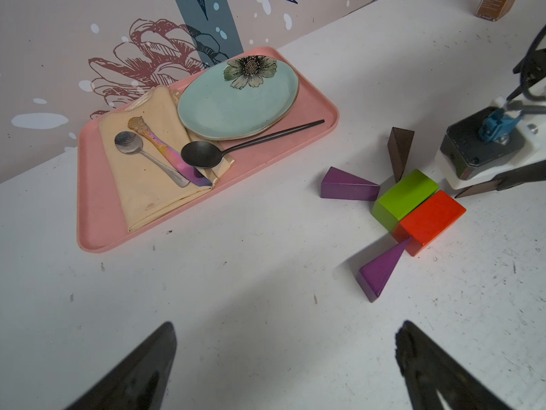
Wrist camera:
From where the picture was taken, point (135, 109) is about 42 cm away.
Of point (385, 94) and point (30, 154), the one nearer the lens is point (385, 94).
Point (503, 297) has a depth from the camera of 20 cm.
The camera's distance to point (542, 15) comes out to 38 cm.
From where the picture was taken, point (458, 31) is about 40 cm away.
